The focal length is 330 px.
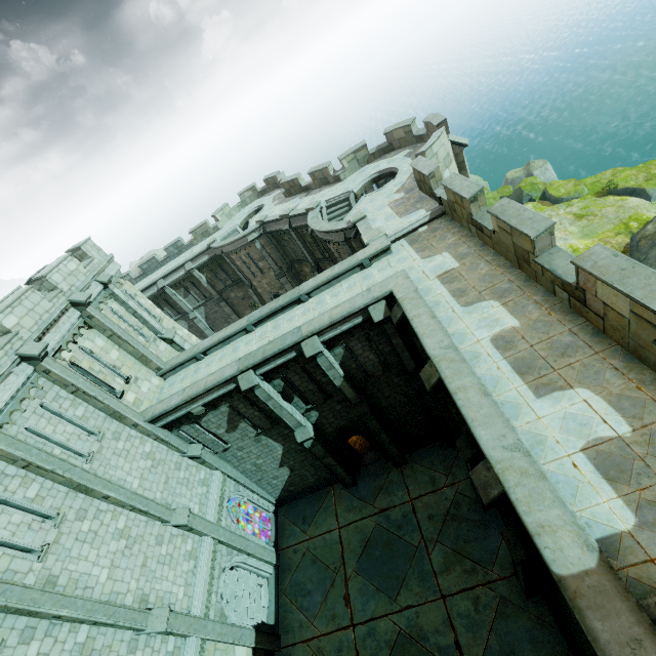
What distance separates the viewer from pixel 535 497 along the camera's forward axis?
5.93 metres

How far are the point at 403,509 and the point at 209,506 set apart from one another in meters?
9.67

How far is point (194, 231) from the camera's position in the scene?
113 ft

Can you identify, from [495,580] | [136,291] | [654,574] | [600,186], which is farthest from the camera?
[600,186]

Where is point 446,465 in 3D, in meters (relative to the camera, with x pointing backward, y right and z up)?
(-17.22, 6.21, -7.24)

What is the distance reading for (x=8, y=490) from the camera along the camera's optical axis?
999 cm

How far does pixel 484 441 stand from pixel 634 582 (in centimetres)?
284

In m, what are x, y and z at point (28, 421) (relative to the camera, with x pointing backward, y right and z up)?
(-11.31, -10.34, -3.23)

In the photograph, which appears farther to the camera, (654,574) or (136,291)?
(136,291)

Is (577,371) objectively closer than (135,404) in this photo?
Yes

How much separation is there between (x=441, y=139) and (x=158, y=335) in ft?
62.9

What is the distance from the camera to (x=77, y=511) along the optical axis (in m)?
11.3

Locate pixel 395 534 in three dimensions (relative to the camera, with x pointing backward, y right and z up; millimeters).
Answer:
(-16219, 3320, -10213)

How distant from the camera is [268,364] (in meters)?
14.0

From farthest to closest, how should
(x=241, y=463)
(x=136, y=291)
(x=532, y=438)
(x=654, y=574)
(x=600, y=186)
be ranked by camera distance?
1. (x=600, y=186)
2. (x=136, y=291)
3. (x=241, y=463)
4. (x=532, y=438)
5. (x=654, y=574)

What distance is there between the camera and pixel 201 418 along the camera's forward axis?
51.8 ft

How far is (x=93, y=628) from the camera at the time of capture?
10.1 meters

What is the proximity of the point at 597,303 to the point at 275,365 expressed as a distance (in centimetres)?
1087

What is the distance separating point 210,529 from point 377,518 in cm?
828

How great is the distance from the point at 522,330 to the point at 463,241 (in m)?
5.39

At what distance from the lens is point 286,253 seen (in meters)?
30.6

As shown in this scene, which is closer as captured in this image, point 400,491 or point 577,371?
point 577,371

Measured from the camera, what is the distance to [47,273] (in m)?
14.4
